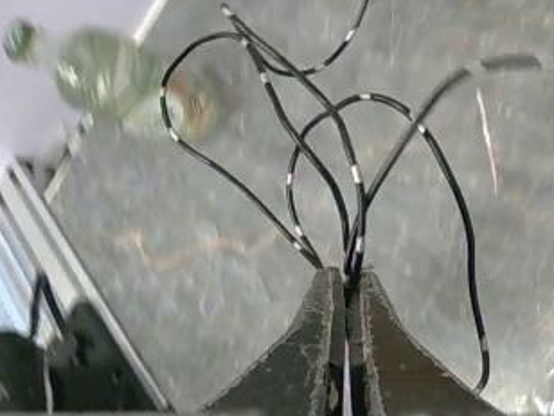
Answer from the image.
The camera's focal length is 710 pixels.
- Can you measure the surface at x=277, y=242 to the surface at x=195, y=162 (cm)? Number only.
= 12.2
- distance from camera to the surface at x=49, y=27 (cm)? Number only.
= 72.2
- how far is it the surface at x=522, y=346 to the surface at x=31, y=125
Give it in cm. Number only.
= 58.0
- What's the camera's distance to the surface at x=522, y=346 (cm)? Number only.
= 39.4
- does the surface at x=195, y=162 sit closer to the lens than the surface at x=31, y=125 does
True or false?
= True
- Depth reading at the surface at x=277, y=242 (cm)? Number only.
= 53.0
- Given the surface at x=45, y=200 and the surface at x=454, y=65, return the one closer to the camera.
= surface at x=454, y=65
